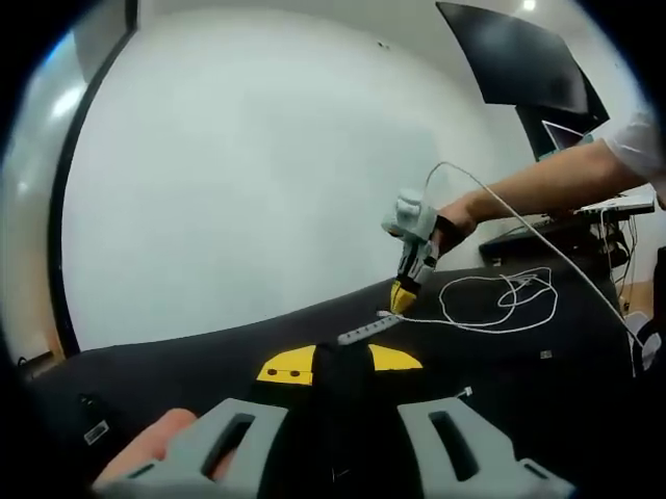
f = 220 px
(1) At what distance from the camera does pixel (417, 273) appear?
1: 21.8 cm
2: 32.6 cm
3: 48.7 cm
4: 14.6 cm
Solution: 2
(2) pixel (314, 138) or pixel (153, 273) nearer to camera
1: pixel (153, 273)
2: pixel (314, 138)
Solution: 1
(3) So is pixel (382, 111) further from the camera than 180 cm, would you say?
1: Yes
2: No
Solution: 2
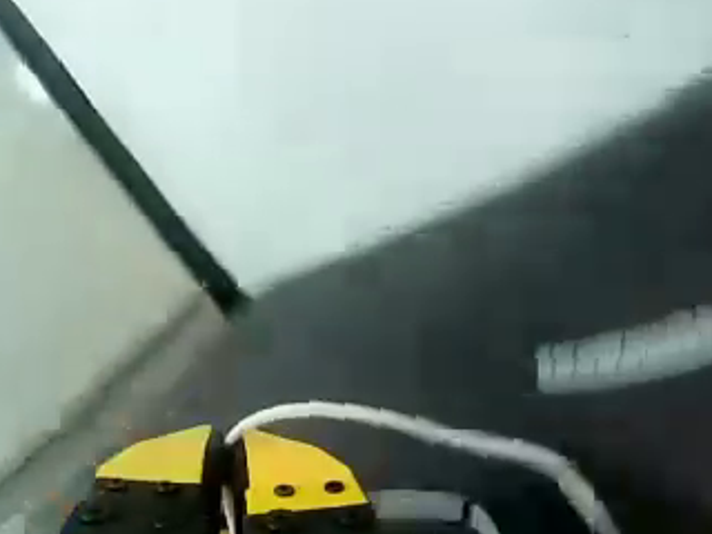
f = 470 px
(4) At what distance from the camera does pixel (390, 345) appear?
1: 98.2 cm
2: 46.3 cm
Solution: 2
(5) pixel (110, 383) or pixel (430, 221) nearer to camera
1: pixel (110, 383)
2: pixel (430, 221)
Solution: 2
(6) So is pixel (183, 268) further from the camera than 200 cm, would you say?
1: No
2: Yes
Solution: 1
